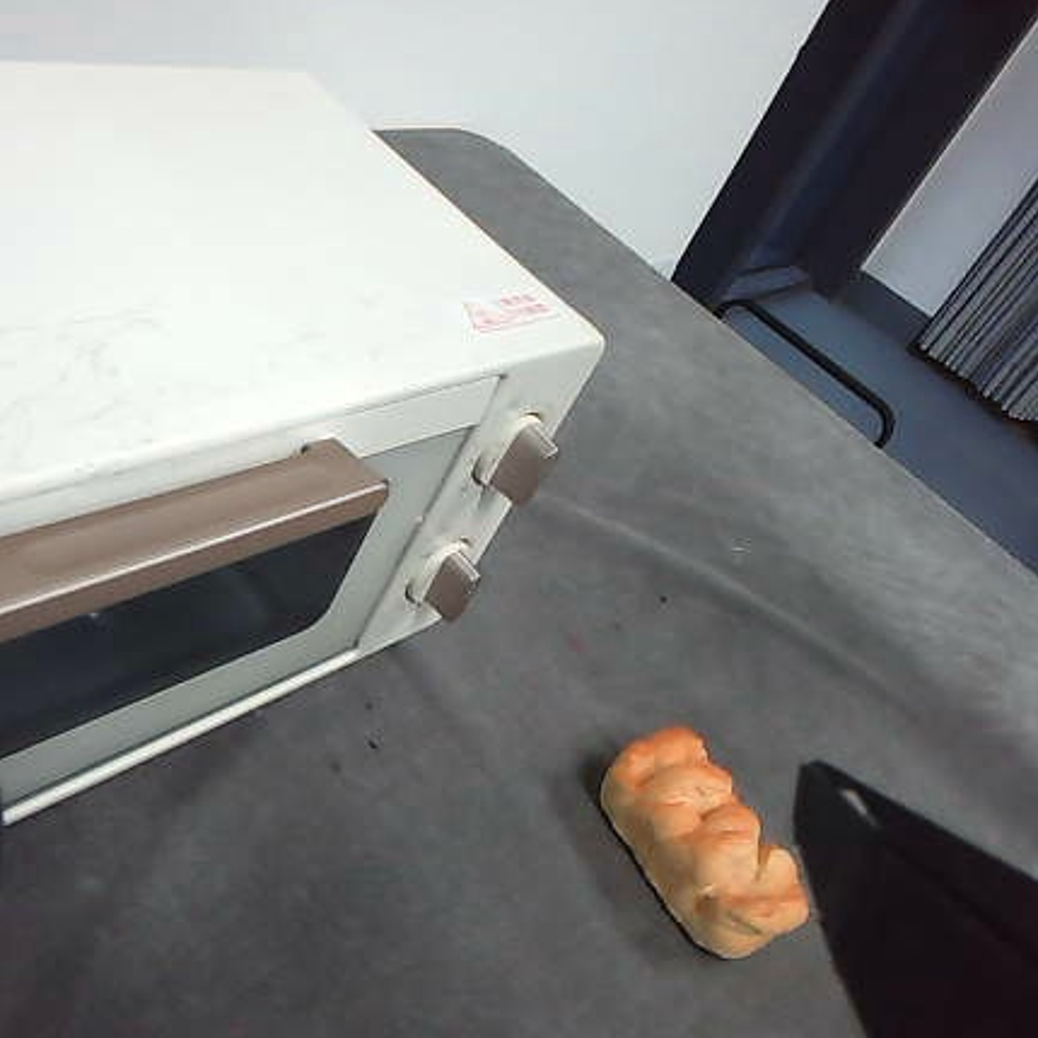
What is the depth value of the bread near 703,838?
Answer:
488 millimeters
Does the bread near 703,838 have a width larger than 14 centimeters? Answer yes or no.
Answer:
no
